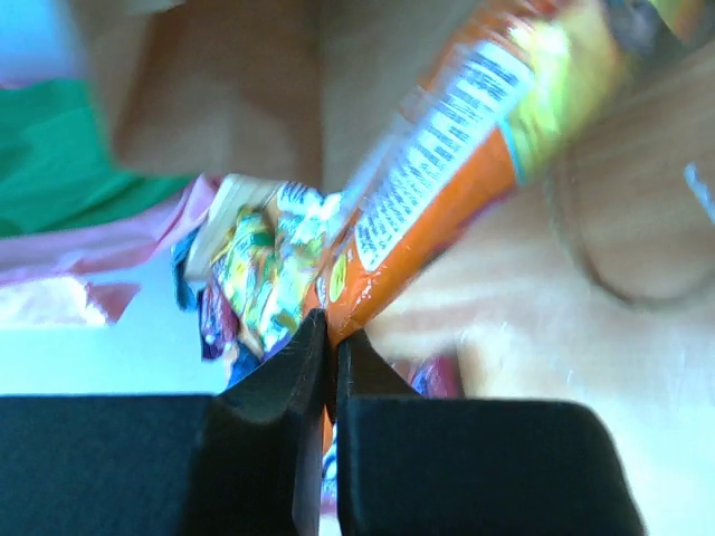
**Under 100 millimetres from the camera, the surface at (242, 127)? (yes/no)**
No

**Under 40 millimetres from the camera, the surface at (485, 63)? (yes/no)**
No

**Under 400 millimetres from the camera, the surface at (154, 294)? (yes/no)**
No

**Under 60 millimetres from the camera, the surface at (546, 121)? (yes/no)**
No

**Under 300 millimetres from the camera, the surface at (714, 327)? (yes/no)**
Yes

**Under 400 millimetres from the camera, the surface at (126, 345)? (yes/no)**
No

